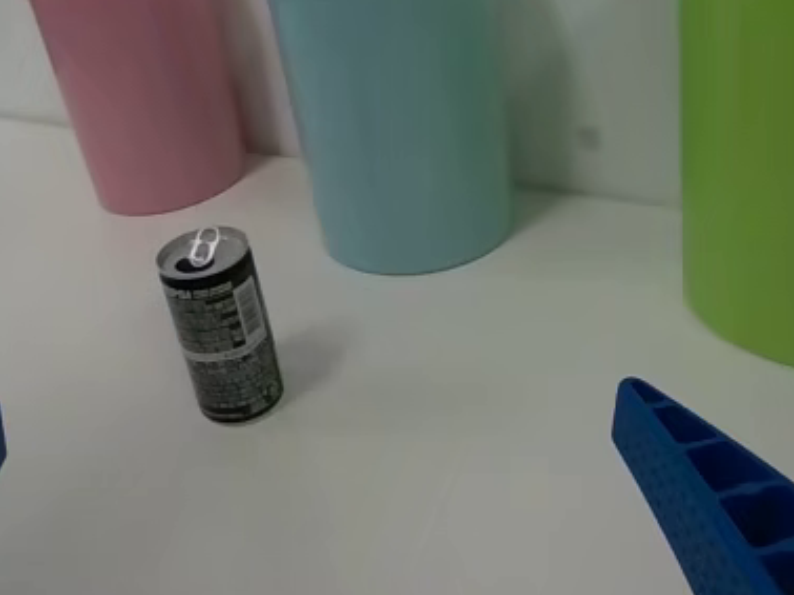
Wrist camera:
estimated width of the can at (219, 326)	5.1 centimeters
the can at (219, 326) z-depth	44.7 centimeters
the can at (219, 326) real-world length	11.4 centimeters
